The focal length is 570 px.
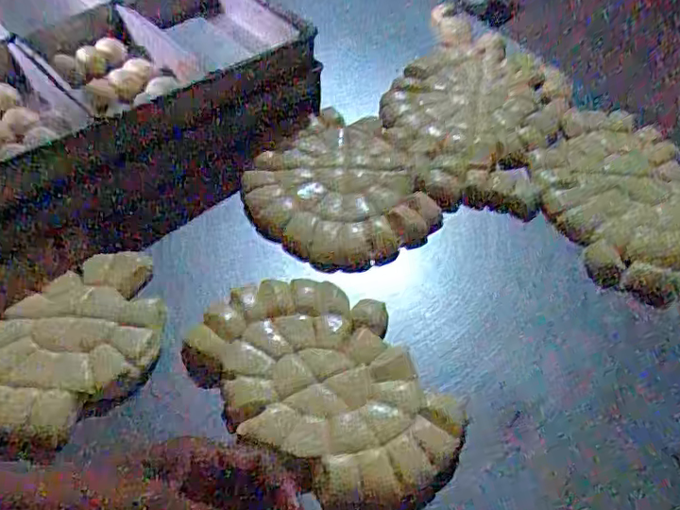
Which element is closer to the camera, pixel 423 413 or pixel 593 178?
pixel 423 413

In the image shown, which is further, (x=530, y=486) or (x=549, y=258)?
(x=549, y=258)

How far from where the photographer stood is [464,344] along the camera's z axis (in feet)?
1.807

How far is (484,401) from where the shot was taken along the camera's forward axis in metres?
0.515

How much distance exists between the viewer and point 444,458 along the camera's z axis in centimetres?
47.2

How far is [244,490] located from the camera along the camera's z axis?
450 millimetres

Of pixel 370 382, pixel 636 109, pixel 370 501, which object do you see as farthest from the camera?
pixel 636 109

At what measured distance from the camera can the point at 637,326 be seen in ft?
1.881

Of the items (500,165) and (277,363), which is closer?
(277,363)

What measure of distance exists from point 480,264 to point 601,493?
24.2cm

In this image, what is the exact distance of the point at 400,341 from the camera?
0.539 m

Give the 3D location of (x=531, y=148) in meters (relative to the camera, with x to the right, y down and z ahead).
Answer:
(0.238, -0.132, 0.700)

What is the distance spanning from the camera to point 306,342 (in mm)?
529

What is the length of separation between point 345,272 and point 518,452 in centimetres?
23.5

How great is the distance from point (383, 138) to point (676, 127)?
0.361m

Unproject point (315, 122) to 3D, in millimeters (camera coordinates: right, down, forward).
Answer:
(-31, -170, 724)

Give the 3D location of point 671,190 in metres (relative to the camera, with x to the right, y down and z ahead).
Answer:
(0.385, -0.075, 0.656)

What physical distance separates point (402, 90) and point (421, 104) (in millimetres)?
45

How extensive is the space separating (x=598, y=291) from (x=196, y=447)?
0.431 metres

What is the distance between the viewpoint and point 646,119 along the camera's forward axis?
0.704 meters

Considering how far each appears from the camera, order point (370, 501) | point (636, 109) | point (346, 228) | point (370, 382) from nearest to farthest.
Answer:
point (370, 501) → point (370, 382) → point (346, 228) → point (636, 109)

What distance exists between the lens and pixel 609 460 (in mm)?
487

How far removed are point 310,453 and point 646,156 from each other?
1.758 ft
